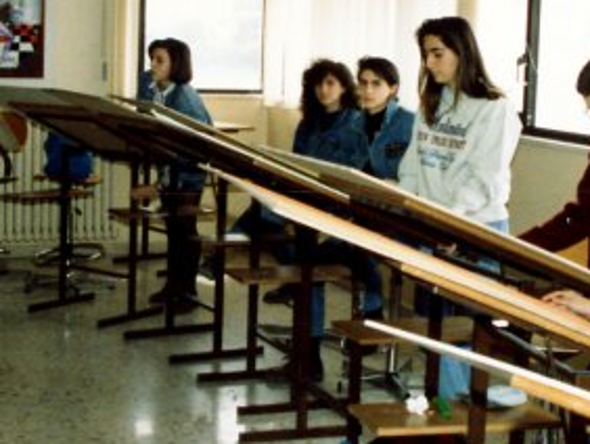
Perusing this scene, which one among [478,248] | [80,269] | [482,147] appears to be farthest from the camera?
[80,269]

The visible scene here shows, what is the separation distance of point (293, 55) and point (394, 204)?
586 centimetres

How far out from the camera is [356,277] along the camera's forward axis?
16.3ft

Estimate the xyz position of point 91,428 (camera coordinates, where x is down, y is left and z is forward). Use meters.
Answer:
(0.79, 0.78, 4.34)

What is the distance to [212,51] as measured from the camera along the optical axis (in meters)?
8.03

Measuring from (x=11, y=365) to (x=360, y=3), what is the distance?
9.83 feet

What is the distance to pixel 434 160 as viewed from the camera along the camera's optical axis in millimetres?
4144

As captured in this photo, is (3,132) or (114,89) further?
(114,89)

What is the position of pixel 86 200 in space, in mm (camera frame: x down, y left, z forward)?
(-156, 1470, 7913)

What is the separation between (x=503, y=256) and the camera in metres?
1.92

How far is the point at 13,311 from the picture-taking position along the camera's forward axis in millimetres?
6088

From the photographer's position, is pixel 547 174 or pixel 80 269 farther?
pixel 80 269

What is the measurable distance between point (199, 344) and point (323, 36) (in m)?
2.46

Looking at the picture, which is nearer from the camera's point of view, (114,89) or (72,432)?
(72,432)

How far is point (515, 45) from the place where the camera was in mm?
5618

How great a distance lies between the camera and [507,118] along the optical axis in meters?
3.96

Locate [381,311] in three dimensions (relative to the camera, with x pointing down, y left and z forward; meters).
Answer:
(0.40, -0.39, 5.17)

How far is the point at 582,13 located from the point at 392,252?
4150mm

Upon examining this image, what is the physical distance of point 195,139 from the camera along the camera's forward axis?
2.48 meters

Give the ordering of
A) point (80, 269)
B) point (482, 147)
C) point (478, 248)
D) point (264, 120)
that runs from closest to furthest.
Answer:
point (478, 248) → point (482, 147) → point (80, 269) → point (264, 120)

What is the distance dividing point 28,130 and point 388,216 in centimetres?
559

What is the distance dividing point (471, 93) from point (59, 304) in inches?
118

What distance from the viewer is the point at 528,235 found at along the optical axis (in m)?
3.87
